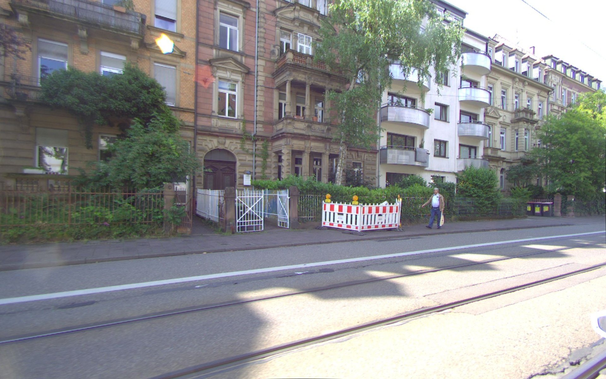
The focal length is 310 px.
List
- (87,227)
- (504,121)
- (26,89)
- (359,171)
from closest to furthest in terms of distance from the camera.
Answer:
1. (87,227)
2. (26,89)
3. (359,171)
4. (504,121)

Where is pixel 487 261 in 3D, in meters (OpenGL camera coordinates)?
(4.09, -1.51, -6.97)

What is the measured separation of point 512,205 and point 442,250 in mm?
16658

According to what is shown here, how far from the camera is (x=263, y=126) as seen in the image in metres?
17.7

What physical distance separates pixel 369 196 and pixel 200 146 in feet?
29.2

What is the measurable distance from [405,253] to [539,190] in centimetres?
2920

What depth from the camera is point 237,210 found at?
11046 mm

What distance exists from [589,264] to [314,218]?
8.32m

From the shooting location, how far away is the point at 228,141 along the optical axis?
16.9m

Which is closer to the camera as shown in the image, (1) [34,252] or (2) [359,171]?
(1) [34,252]

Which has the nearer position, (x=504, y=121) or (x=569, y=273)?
(x=569, y=273)

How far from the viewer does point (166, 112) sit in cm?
1384

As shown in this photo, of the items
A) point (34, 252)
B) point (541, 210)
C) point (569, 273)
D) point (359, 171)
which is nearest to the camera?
point (569, 273)

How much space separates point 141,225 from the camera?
31.0 ft

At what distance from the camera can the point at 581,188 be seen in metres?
26.5

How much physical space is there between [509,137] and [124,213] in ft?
115

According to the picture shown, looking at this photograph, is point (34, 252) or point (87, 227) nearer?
point (34, 252)

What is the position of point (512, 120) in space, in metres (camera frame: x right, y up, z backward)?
(21.08, 6.95, -31.61)

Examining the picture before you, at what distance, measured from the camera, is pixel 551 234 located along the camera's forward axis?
40.3 ft

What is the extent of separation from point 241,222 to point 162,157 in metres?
3.75

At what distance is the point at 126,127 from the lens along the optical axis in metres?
13.1

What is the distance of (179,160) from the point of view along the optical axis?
1180 cm

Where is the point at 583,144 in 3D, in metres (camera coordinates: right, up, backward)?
(23.09, 3.76, -25.83)
